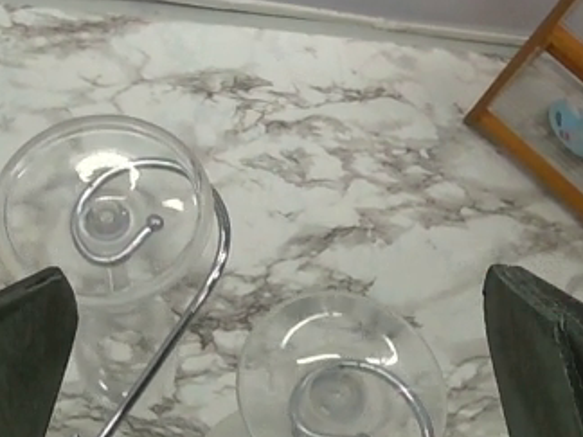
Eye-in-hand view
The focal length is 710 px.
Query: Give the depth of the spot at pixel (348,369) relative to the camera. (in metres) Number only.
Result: 0.23
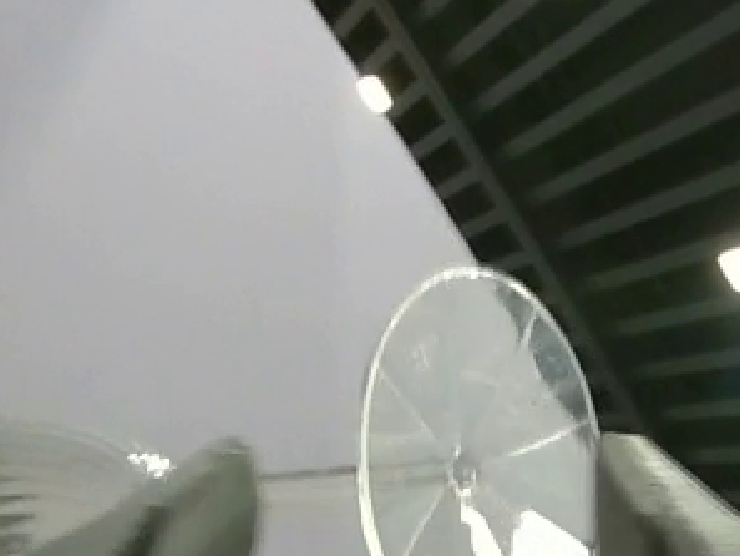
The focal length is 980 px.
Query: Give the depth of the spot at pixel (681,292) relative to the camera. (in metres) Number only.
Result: 2.61
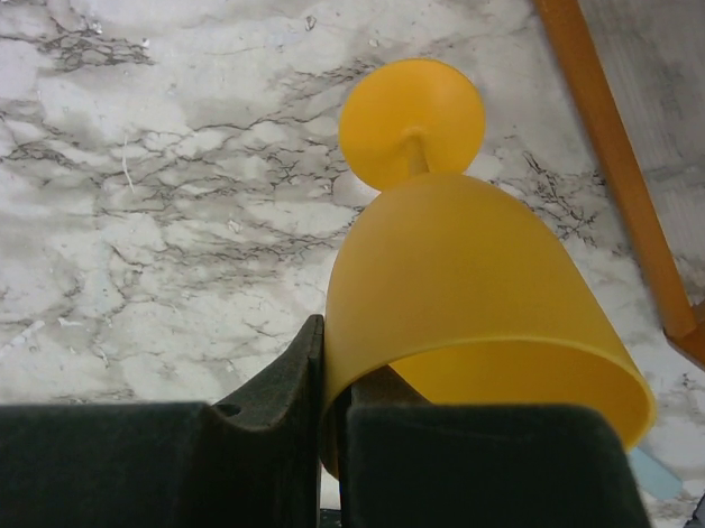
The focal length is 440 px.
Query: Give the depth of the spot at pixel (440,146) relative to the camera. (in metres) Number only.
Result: 0.23
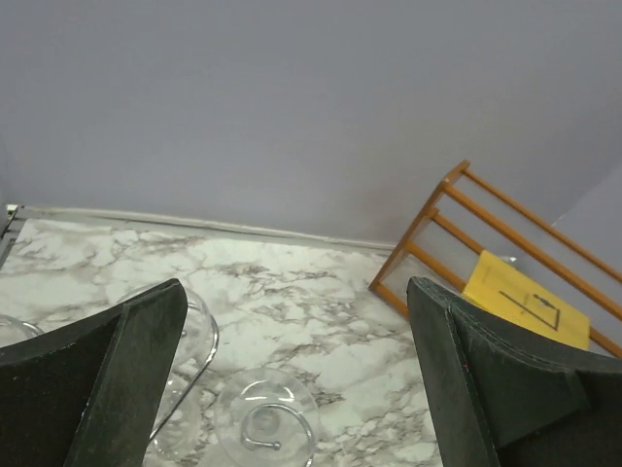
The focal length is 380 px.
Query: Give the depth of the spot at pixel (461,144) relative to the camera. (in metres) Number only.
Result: 0.73
